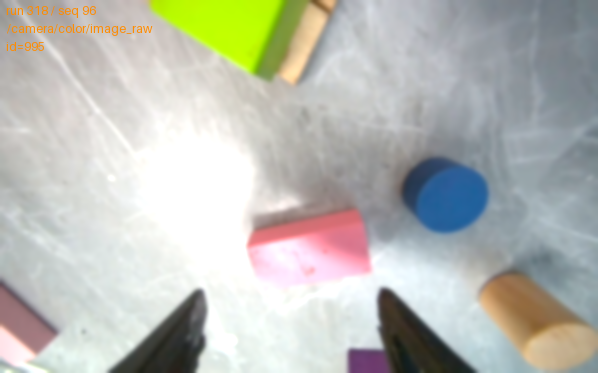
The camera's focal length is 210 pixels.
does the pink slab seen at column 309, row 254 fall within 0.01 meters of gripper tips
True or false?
False
